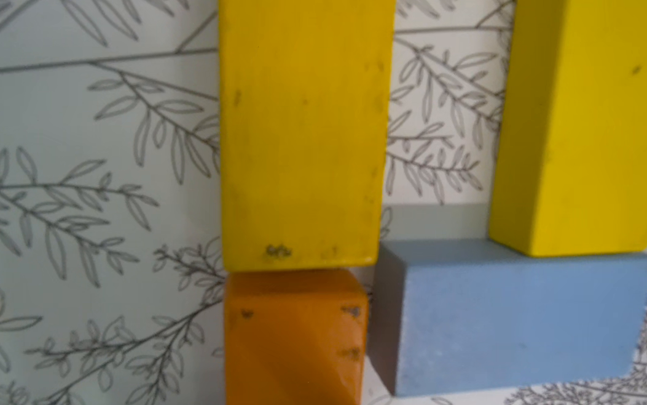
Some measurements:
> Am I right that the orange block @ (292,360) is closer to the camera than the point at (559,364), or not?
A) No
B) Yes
B
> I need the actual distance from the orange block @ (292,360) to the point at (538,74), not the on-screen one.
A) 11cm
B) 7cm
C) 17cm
B
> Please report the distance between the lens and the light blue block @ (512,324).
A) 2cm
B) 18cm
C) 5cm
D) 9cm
D
